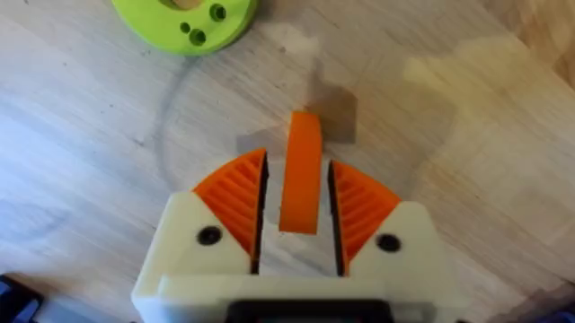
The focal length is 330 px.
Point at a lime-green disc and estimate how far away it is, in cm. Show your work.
Pixel: (192, 31)
Edge pixels: (130, 27), (245, 27)
Span in the image = 245 - 130 = 115 px
Physical span ≈ 6.9 cm
Depth = focal length · physical span / span in the image = 330 · 6.9 / 115 = 19.8 cm
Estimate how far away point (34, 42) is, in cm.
22.0
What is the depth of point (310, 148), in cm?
18.6
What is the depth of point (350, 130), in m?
0.24
